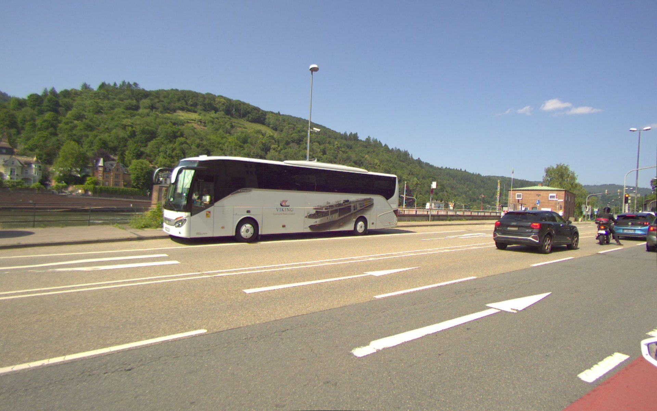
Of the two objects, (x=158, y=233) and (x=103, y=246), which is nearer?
(x=103, y=246)

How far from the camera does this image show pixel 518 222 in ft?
40.0

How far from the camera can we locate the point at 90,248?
34.8 ft

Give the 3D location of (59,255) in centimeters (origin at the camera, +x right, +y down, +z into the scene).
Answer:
(-745, 125, 922)

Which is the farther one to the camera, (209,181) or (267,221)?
(267,221)

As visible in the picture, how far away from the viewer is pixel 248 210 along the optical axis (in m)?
14.3

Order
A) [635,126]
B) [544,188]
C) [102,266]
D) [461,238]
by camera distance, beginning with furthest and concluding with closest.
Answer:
[544,188], [635,126], [461,238], [102,266]

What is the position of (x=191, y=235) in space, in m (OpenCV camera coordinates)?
(-6.00, 1.14, 14.46)

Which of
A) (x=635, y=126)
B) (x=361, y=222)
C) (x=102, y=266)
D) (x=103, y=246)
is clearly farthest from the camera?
(x=635, y=126)

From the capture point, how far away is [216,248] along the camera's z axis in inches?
435

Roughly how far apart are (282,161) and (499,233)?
31.0ft

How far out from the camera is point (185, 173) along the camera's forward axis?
44.2 feet

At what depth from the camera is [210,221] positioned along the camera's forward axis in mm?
13332

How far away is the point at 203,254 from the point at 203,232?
3.57m

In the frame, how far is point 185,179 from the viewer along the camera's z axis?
522 inches

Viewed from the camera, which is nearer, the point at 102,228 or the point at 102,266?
the point at 102,266

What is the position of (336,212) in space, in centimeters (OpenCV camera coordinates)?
(27, 25, 1769)

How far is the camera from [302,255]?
10.1 m

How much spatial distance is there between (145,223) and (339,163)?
9.94 meters

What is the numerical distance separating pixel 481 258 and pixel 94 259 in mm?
10556

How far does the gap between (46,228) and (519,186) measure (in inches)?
3371

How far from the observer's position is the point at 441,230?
2179cm

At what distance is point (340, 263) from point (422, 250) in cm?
388
